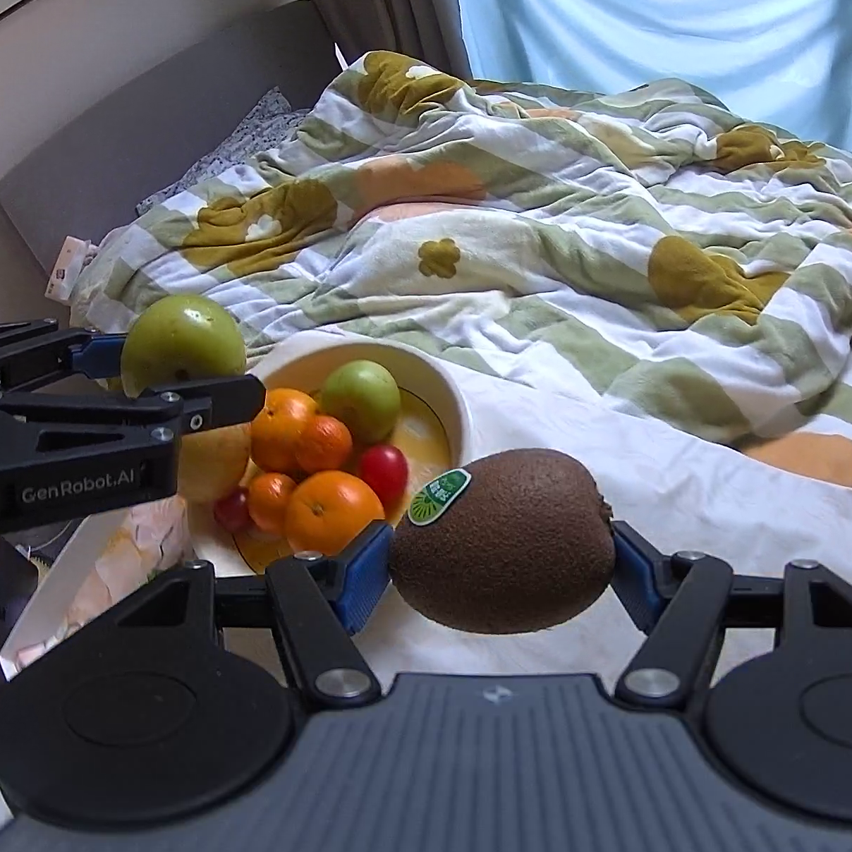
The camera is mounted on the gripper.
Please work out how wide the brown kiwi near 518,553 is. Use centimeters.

Around 5.3 cm, I'd say.

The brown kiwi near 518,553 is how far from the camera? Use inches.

Depth: 4.4 in.

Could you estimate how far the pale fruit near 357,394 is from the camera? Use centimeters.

30.8 cm.

